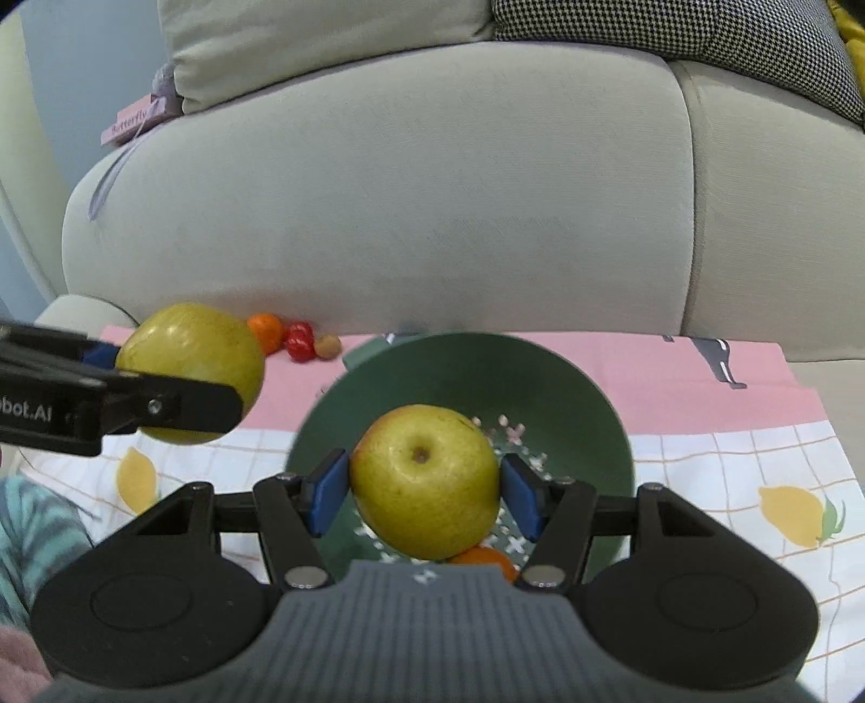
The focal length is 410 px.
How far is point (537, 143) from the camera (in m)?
0.311
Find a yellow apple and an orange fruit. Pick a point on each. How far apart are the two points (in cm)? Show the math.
Yellow apple: at (421, 469), depth ≈ 12.2 cm
Orange fruit: at (265, 325), depth ≈ 42.3 cm
Difference in the image plane ≈ 18.7 cm
Depth difference = 42.3 − 12.2 = 30.1 cm
Straight-line distance = √(difference in the image plane² + depth difference²) = √(18.7² + 30.1²) = 35.4 cm
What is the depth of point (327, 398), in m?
0.258
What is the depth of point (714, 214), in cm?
29.3
